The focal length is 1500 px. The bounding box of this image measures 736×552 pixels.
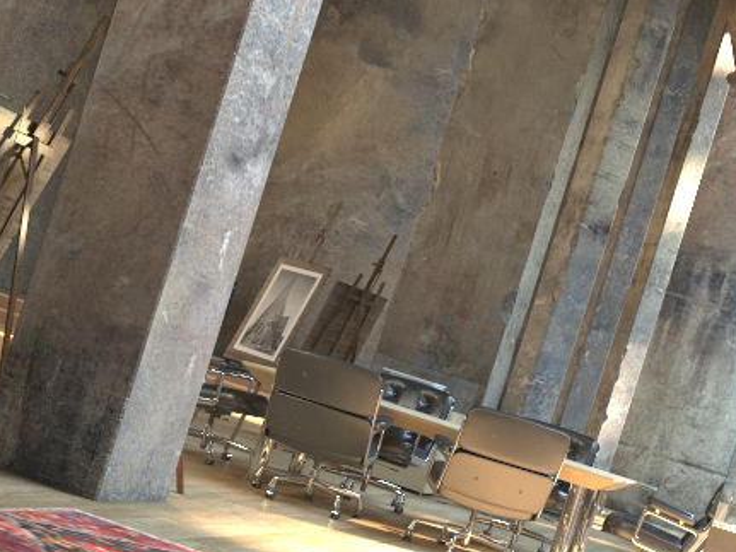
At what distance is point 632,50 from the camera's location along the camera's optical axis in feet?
40.7

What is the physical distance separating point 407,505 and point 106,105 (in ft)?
16.3

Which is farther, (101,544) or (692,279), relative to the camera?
(692,279)

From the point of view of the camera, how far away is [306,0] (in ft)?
23.8

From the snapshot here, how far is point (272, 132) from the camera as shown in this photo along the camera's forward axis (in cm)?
729

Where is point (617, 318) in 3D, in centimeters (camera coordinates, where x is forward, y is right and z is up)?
(1416, 237, -40)

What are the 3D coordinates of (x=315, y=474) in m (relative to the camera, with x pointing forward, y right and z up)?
(8.94, -0.31, -1.18)

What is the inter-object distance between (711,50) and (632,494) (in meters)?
5.80

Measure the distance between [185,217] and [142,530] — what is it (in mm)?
1384

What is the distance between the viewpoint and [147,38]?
6.85 meters

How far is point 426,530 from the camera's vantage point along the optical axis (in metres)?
9.55

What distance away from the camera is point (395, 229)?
2082cm

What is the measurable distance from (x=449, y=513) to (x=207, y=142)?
5365mm

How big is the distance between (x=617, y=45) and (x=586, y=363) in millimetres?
3094

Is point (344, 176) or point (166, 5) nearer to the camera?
point (166, 5)

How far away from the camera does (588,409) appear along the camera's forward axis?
556 inches

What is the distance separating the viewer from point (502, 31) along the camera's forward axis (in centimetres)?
1371

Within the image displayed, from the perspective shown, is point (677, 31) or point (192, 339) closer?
point (192, 339)

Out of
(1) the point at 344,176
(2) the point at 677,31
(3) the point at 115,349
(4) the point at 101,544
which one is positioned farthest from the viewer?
(1) the point at 344,176

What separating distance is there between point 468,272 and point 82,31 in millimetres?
10260

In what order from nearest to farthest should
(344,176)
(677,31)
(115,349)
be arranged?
(115,349), (677,31), (344,176)

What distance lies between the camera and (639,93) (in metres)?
12.5

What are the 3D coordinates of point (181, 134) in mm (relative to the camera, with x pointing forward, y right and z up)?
(6742, -798, 607)
